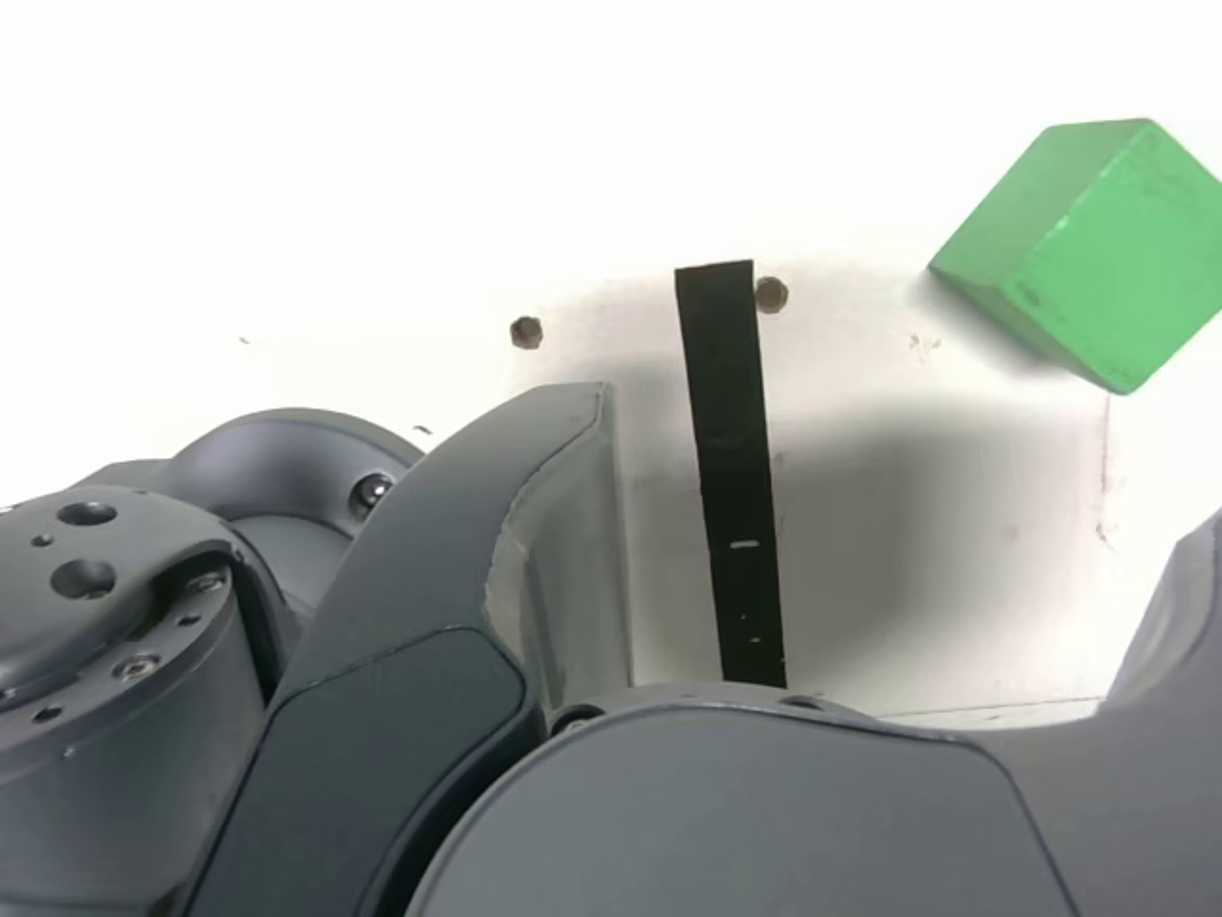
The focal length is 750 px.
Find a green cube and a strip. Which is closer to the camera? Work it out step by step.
Green cube: at (1089, 251), depth ≈ 14.7 cm
Strip: at (730, 480), depth ≈ 21.2 cm
Compare the depths: 14.7 < 21.2
Answer: green cube
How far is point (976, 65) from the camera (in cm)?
17.0
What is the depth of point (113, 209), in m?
0.189
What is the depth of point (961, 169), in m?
0.179
